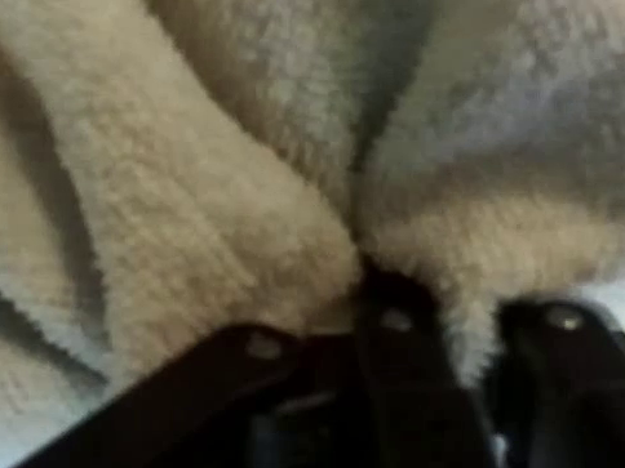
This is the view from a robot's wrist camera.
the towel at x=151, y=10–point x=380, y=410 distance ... 6 centimetres
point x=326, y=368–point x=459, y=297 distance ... 2 centimetres
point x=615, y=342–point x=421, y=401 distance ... 3 centimetres
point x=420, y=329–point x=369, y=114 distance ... 3 centimetres
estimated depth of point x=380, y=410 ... 10 centimetres
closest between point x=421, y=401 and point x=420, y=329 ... Point x=421, y=401
